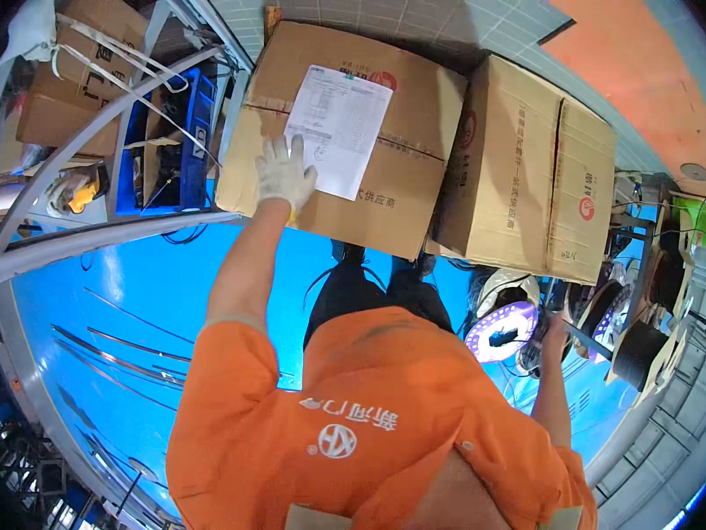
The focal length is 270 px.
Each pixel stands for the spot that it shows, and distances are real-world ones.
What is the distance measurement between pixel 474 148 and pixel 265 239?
0.51 meters

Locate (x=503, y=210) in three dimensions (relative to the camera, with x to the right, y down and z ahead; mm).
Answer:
(353, -125, 555)

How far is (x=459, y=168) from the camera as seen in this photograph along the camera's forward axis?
62.3 centimetres

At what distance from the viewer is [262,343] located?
260 millimetres

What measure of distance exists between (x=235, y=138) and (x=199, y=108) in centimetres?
25.8

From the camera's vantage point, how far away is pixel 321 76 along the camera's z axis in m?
0.53

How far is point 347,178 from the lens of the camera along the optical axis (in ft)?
1.99

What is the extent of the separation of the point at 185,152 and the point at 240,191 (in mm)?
267

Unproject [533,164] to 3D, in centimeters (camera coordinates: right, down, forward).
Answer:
(45.6, -25.0, 54.1)

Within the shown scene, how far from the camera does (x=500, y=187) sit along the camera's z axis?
540 mm

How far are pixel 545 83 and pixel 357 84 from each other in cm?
50.7

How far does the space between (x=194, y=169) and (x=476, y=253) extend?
828mm

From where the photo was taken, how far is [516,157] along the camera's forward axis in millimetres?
531

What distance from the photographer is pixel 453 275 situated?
1.28 metres

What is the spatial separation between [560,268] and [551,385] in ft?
1.21

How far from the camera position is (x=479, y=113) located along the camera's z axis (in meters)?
0.51

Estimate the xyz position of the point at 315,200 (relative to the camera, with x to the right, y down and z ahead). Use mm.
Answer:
(-88, -150, 613)

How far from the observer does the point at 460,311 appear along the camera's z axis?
132.9cm
